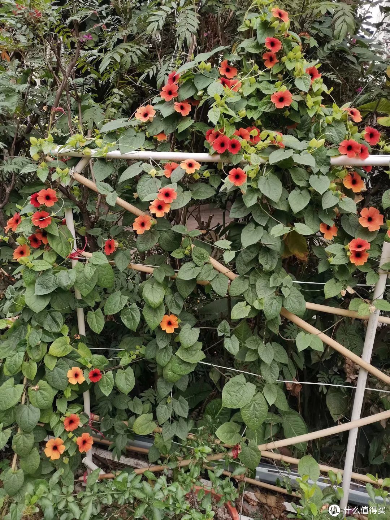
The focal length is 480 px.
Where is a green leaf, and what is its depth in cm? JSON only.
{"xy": [237, 392], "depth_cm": 108.0}
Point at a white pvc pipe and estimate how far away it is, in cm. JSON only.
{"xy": [77, 295], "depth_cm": 114.5}
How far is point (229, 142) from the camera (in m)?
0.99
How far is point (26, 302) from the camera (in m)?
1.06
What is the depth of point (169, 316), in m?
1.11
